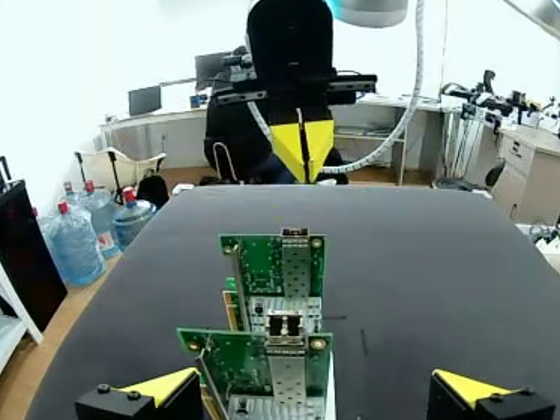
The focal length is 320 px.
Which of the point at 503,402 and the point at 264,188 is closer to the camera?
the point at 503,402

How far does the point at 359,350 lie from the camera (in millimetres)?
276

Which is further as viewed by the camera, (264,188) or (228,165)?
(228,165)

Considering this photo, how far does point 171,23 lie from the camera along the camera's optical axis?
2623 millimetres

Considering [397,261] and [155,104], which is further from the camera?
[155,104]

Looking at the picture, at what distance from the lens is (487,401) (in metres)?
0.058

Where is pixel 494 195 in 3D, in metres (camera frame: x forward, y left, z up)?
(1.738, -1.397, 0.145)

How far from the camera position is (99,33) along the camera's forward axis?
7.159 ft

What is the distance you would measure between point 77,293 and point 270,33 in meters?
1.846

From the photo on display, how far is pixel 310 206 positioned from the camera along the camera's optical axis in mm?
563

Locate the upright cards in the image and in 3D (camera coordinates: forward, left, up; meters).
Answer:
(270, 395), at (0.134, 0.006, -0.089)

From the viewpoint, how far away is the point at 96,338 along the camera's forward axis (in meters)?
0.299

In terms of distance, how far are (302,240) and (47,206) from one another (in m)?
2.365

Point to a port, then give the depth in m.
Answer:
[276, 324], 0.111 m

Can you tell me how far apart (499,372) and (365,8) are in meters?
0.431

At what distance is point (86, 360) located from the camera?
0.269 meters

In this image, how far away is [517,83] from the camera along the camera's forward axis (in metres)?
2.230

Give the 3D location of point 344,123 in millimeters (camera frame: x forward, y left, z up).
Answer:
(2771, -568, 799)

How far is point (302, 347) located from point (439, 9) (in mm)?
3237
